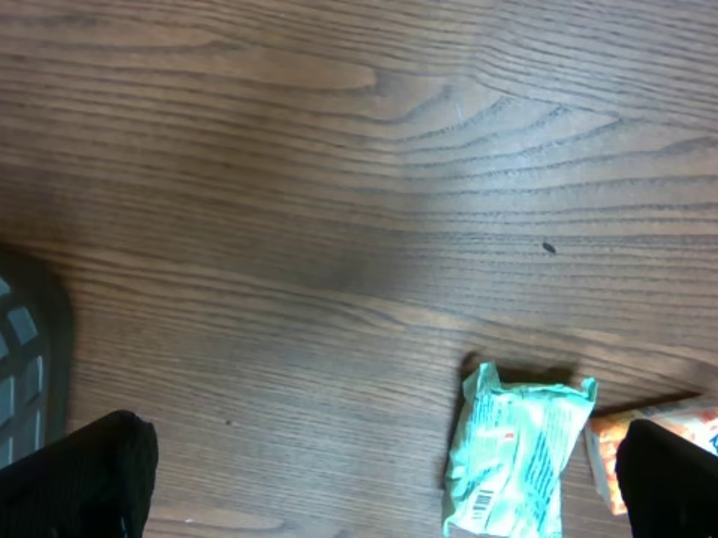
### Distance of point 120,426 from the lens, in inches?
About 3.5 inches.

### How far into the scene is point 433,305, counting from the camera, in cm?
About 28.0 centimeters.

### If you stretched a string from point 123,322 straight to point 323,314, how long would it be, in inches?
About 4.7 inches.

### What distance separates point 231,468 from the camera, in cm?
About 31.4 centimeters.

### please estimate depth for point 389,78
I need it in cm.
About 25.2 centimeters.

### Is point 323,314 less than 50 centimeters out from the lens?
Yes.

